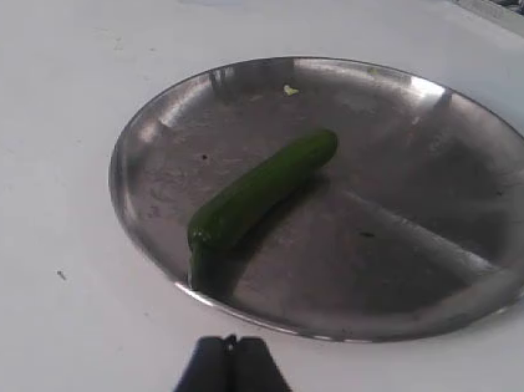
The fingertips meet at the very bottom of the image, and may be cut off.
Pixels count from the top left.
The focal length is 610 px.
In 3D, how far are the fingertips from the vegetable?
Answer: 0.201 m
Horizontal alignment with the plate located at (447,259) requires moving which way, left or right?
Answer: right
How far does the hand have to reach forward to get level with the plate?
Answer: 0.180 m
